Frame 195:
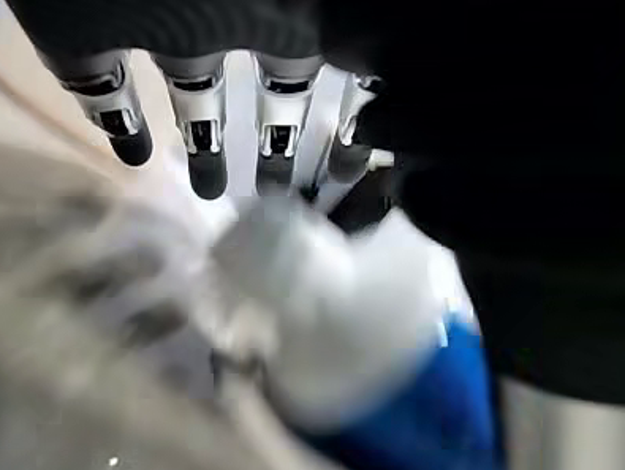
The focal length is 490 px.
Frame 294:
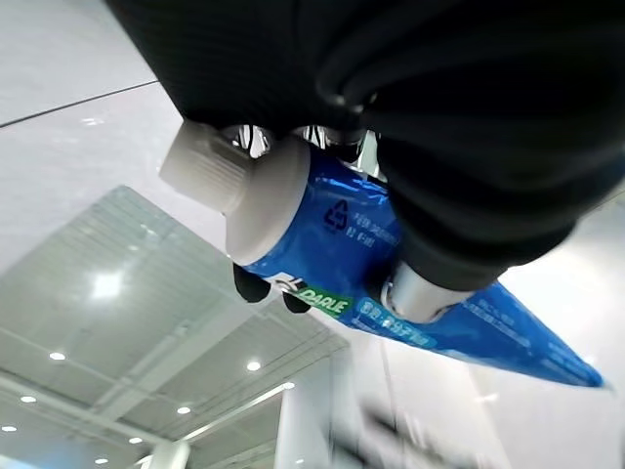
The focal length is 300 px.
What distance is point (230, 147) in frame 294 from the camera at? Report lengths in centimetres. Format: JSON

{"answer_cm": 9.4}

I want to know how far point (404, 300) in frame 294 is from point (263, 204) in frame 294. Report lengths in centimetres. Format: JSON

{"answer_cm": 5.7}

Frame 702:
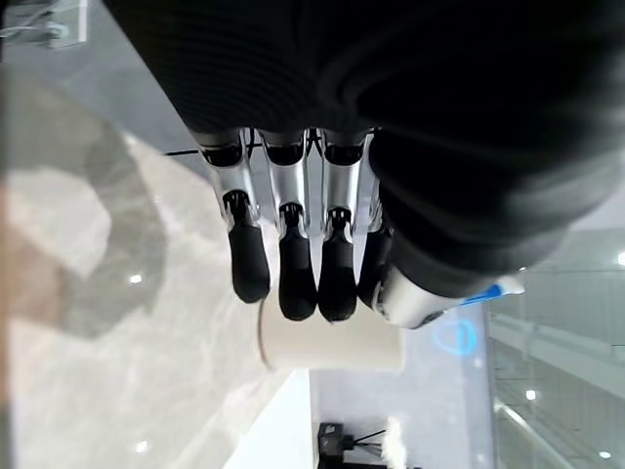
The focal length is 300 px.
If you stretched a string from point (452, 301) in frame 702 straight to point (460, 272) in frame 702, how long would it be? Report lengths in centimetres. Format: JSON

{"answer_cm": 2.3}

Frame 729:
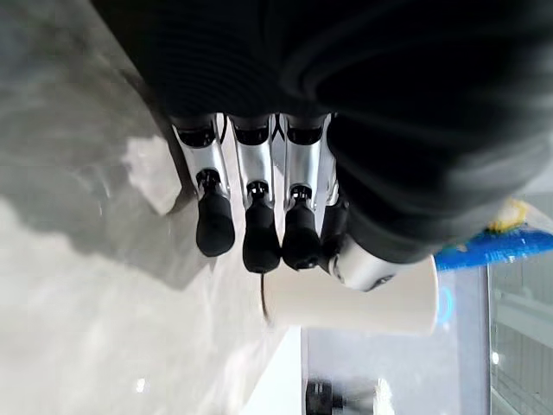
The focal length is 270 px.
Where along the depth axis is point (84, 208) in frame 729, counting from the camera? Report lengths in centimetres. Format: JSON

{"answer_cm": 8.5}

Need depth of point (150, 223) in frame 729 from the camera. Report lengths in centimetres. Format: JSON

{"answer_cm": 11.3}

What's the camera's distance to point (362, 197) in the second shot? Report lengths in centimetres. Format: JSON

{"answer_cm": 11.1}

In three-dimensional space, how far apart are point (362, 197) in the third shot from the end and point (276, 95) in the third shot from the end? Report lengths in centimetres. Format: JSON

{"answer_cm": 4.6}

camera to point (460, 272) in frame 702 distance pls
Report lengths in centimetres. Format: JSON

{"answer_cm": 7.0}

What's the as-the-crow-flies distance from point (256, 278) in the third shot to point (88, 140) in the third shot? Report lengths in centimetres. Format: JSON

{"answer_cm": 9.3}

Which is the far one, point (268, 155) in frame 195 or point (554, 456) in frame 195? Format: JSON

{"answer": "point (268, 155) in frame 195"}

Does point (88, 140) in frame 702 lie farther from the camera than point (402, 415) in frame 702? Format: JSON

{"answer": false}

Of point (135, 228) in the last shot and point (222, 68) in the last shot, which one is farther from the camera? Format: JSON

{"answer": "point (135, 228) in the last shot"}

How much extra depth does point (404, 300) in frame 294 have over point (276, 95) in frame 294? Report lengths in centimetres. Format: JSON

{"answer_cm": 2.4}

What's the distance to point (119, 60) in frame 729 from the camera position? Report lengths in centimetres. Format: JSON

{"answer_cm": 9.7}

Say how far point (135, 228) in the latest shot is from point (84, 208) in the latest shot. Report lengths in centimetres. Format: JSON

{"answer_cm": 2.2}

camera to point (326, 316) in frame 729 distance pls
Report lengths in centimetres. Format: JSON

{"answer_cm": 25.8}

